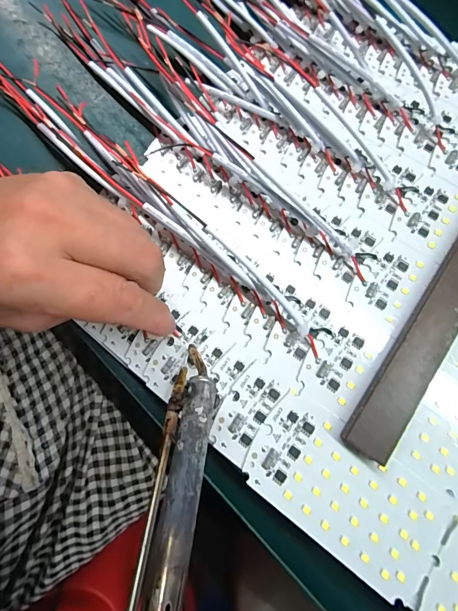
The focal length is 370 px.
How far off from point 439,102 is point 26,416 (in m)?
0.354

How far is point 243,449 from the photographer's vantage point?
7.74 inches

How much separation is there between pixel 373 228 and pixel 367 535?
0.150m

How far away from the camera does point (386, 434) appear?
0.609 ft

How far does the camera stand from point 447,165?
216mm

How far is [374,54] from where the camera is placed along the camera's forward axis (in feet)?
0.767

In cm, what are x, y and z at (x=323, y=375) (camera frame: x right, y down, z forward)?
(4.8, 3.2, 20.0)

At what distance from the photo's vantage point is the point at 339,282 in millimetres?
207

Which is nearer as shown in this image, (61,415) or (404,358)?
(404,358)

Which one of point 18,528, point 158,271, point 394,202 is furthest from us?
point 18,528

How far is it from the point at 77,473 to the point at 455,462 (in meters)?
0.257

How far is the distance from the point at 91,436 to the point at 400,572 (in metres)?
0.217

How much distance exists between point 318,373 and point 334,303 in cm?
3.8

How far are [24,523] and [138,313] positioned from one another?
210 mm

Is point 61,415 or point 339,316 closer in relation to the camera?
point 339,316

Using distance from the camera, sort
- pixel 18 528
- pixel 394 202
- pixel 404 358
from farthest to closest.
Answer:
pixel 18 528 → pixel 394 202 → pixel 404 358

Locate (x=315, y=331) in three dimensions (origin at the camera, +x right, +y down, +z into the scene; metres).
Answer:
(0.046, 0.010, 0.203)

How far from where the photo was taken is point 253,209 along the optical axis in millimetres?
219

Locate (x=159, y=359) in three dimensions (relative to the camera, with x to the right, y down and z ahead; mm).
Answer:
(-38, 26, 206)

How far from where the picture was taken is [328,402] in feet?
0.648

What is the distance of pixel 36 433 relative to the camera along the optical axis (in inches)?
11.07

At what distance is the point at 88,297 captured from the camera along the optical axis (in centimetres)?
14.6

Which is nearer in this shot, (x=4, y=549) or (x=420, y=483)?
(x=420, y=483)
